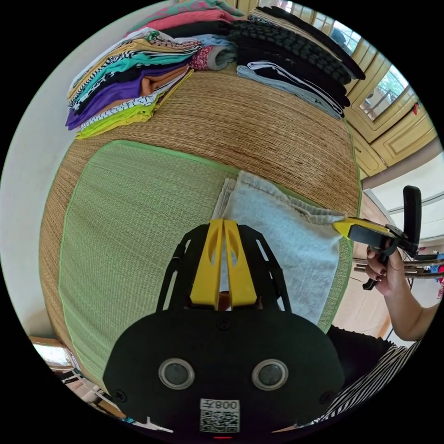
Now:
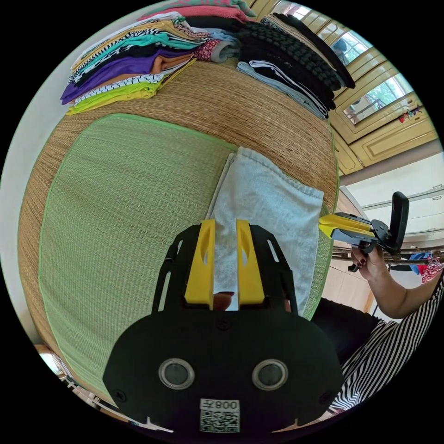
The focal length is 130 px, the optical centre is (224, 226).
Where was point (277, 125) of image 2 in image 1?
[284, 134]
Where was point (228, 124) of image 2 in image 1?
[225, 142]
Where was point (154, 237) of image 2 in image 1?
[152, 268]
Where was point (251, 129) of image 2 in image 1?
[253, 144]
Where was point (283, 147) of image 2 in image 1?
[291, 161]
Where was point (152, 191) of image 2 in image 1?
[149, 224]
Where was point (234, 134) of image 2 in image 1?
[231, 153]
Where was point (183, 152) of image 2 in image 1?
[177, 181]
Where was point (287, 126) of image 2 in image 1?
[297, 134]
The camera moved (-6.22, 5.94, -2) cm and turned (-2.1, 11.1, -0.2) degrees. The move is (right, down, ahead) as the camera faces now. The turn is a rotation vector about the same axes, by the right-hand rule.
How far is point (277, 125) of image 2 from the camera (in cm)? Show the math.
Match in image 1: (284, 134)
Lens distortion: too large to triangulate
Estimated depth ~ 33.5 cm
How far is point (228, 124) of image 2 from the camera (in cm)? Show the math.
Match in image 1: (225, 142)
Lens distortion: too large to triangulate
Estimated depth ~ 29.8 cm
